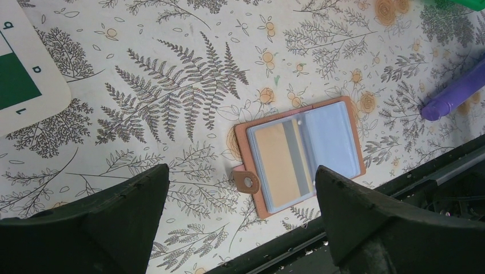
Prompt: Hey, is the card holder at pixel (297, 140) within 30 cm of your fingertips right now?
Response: yes

